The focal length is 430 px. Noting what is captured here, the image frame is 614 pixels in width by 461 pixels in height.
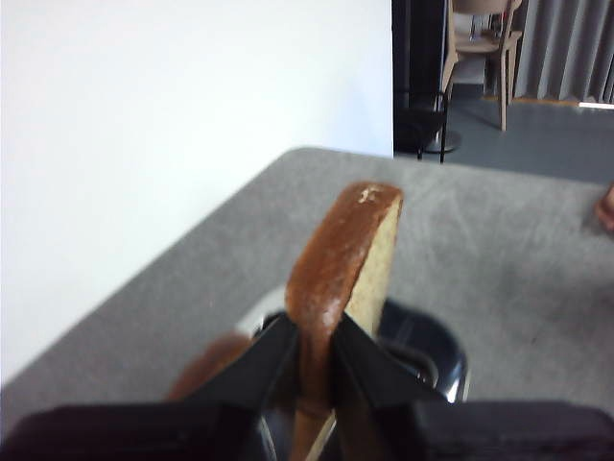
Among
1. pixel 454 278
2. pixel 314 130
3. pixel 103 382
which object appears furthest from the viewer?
pixel 314 130

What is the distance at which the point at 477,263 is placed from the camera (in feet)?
1.959

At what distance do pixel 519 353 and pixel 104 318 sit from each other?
0.517 metres

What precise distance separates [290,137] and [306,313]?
2.918 ft

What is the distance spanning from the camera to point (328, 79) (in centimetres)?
106.4

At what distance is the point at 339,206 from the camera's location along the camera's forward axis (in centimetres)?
13.3

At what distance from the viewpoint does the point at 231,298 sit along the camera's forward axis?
593mm

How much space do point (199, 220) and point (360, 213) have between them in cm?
66.7

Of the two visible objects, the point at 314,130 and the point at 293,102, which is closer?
the point at 293,102

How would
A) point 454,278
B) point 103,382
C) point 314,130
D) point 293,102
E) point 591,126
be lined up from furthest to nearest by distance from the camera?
point 591,126 → point 314,130 → point 293,102 → point 454,278 → point 103,382

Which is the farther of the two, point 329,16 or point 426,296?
point 329,16

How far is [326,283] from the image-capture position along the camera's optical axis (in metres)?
0.110

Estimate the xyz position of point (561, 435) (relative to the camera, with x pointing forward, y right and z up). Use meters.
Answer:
(0.052, 0.030, -0.024)

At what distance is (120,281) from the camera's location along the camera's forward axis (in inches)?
25.18

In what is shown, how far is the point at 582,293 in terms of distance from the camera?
534 mm

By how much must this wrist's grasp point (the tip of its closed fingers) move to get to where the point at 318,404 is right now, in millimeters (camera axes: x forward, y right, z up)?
(-20, 1, -18)

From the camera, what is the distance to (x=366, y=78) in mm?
1262

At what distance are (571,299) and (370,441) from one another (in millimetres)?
542

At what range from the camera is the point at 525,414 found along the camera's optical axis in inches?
2.18

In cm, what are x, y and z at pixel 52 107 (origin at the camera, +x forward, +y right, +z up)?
(49.8, -29.8, 14.1)

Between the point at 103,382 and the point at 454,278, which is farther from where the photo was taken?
the point at 454,278

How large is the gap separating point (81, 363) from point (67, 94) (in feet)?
1.048

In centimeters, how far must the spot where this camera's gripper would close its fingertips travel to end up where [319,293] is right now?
2.7

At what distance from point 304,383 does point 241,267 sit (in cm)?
54.4

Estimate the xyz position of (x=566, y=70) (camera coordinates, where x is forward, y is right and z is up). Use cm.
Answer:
(281.9, 162.7, 103.4)

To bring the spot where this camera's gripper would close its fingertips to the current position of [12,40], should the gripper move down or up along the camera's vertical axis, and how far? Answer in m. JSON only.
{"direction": "up", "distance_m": 0.223}

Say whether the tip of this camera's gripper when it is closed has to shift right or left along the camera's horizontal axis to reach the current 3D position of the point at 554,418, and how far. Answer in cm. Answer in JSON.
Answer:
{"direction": "right", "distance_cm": 3.0}
